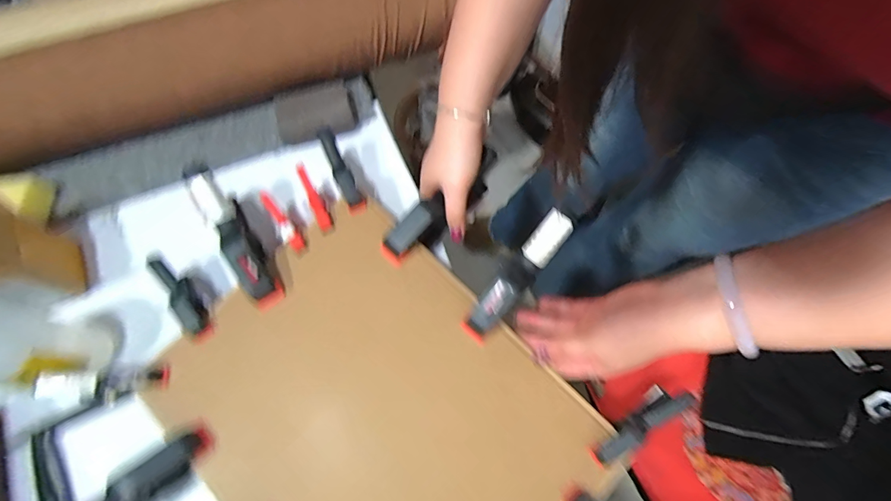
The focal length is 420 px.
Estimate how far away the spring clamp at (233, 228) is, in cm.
45.8
